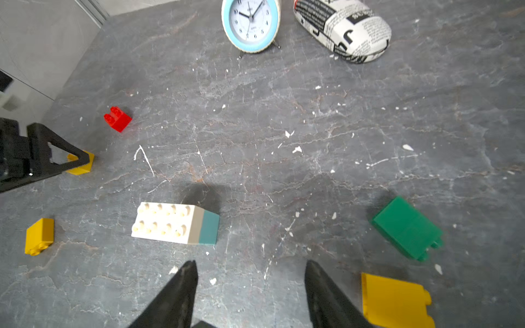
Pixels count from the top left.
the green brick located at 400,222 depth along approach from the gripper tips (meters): 0.06
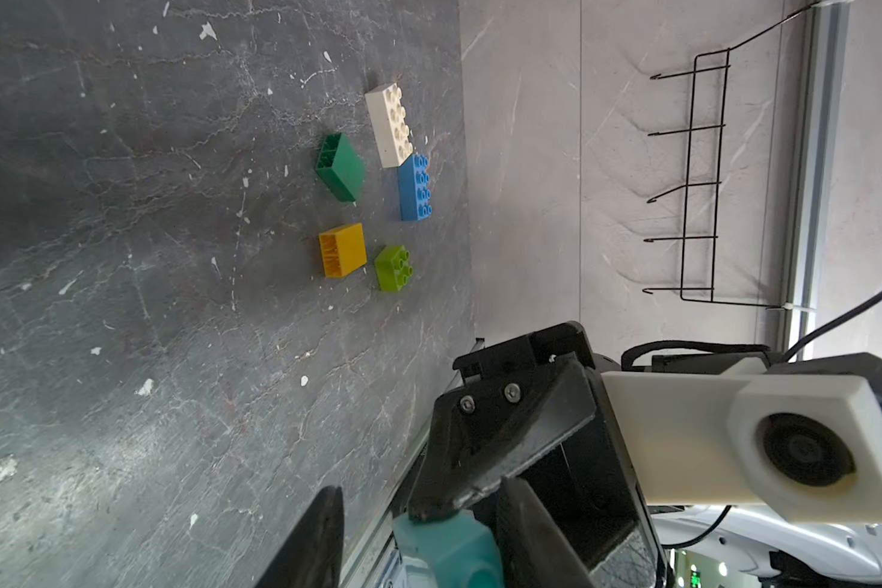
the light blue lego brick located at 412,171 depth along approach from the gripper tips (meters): 0.36
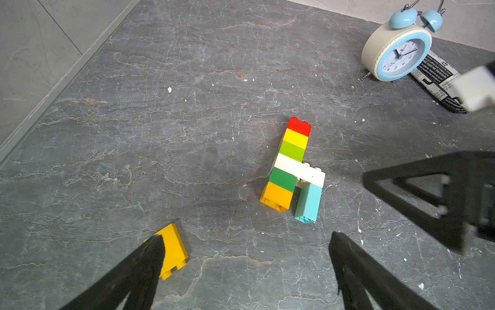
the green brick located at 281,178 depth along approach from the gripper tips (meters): 0.11
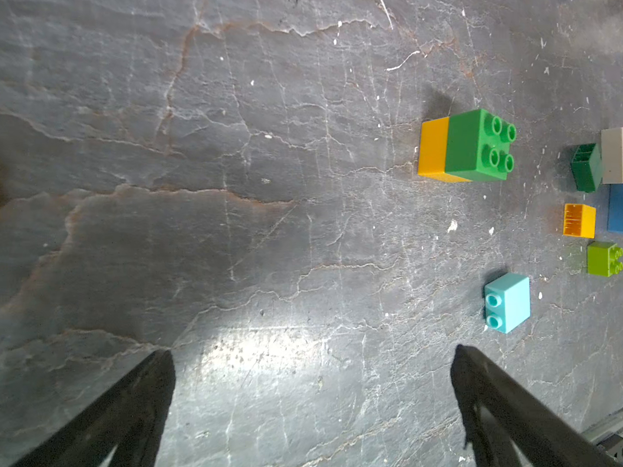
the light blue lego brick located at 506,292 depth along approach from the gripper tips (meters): 0.10
